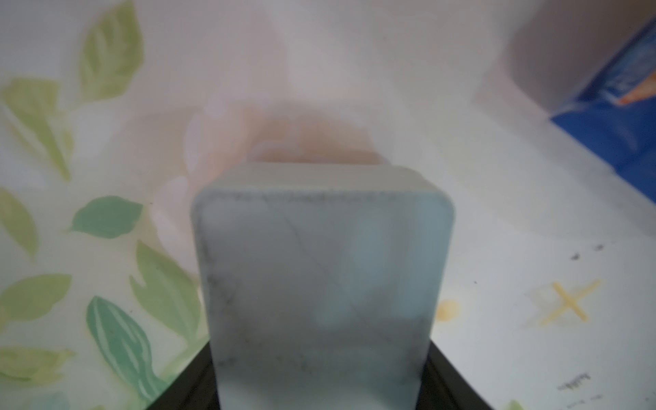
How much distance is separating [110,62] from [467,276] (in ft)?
0.503

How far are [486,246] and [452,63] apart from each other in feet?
0.232

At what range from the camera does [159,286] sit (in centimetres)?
9.8

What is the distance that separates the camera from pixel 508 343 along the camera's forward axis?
117 millimetres

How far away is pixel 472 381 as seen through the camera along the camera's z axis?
12.5 centimetres

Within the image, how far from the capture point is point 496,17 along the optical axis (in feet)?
0.236

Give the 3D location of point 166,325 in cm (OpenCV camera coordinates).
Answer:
(-6.9, 5.4, 10.4)

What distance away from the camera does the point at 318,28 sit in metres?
0.071

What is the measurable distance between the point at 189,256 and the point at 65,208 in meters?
0.046

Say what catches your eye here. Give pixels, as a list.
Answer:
- case (319, 276)

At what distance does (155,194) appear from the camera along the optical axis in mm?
85

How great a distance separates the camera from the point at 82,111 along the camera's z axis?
76 millimetres

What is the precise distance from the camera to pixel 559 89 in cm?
7.9

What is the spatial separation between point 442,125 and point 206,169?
0.282 feet

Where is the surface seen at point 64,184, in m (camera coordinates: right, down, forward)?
(-0.092, -0.005, 0.083)

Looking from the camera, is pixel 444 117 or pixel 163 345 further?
pixel 163 345

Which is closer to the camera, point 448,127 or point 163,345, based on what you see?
point 448,127
